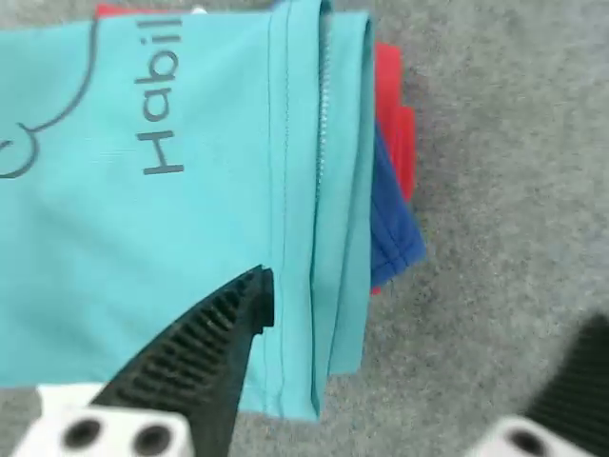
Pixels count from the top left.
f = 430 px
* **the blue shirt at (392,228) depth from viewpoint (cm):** 18.4
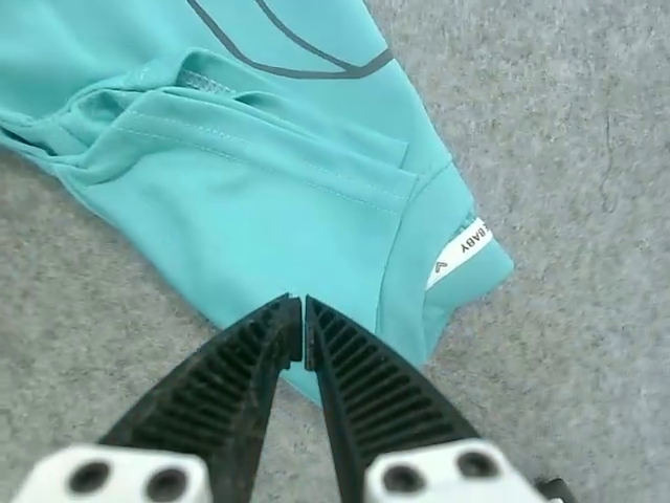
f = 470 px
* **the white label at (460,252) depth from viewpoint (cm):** 19.2
